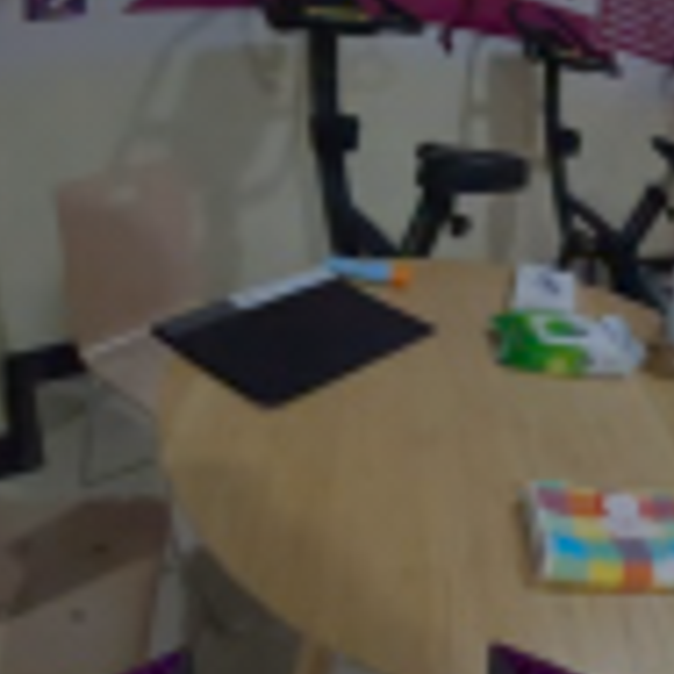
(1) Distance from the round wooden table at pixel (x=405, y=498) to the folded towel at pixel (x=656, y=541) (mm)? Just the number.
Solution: 248
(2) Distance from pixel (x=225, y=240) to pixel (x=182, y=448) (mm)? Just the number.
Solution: 1870
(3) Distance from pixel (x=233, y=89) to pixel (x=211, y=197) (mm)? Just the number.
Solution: 416
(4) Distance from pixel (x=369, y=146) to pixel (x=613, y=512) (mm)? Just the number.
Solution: 2179
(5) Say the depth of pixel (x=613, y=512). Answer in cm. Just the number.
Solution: 55.3
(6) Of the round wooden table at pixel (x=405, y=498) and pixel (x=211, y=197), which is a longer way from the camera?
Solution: pixel (x=211, y=197)
